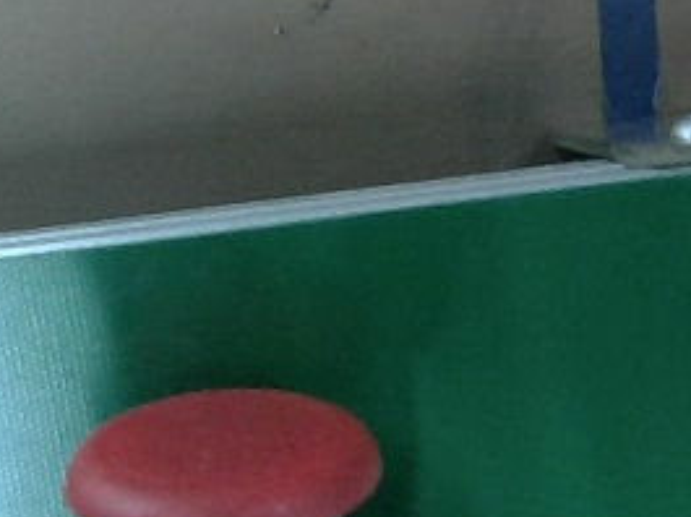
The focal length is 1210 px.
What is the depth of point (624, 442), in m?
0.167
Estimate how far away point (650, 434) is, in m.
0.166
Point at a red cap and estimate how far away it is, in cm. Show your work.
Location: (207, 473)
Edges: (66, 496), (375, 449)
Span in the image = √((375 − 66)² + (496 − 449)²) = 313 px
Physical span ≈ 4.1 cm
Distance from the camera = focal length × physical span / span in the image = 1210 × 4.1 / 313 = 15.8 cm
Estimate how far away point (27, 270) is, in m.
0.172
